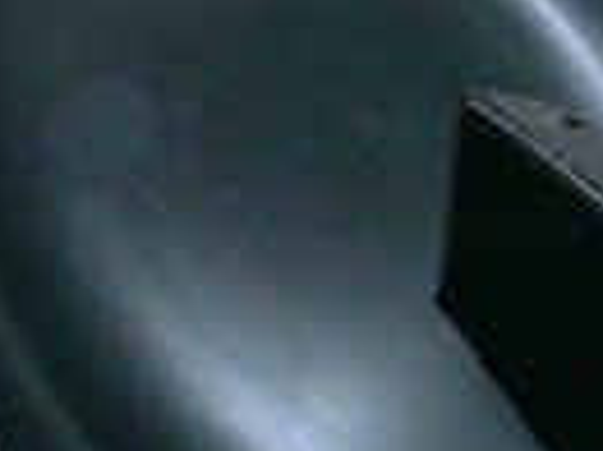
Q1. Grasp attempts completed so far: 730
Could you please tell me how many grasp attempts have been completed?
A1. 730 grasp attempts

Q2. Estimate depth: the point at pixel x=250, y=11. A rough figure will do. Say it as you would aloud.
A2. Twenty centimetres

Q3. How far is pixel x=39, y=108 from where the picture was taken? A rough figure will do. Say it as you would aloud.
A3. Sixteen centimetres

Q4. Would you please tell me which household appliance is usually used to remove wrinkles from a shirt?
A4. A clothes iron

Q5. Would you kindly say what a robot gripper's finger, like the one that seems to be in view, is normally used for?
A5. It is normally used for grasping and holding objects.

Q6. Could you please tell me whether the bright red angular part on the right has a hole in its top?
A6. The angular part on the right does have a small hole in its top, but it is black and grey rather than bright red.

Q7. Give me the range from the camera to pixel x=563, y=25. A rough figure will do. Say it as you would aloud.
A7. Twenty-five centimetres

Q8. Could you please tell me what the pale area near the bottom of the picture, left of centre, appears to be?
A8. It appears to be a blurry patch of light reflecting off a dark, shiny surface.

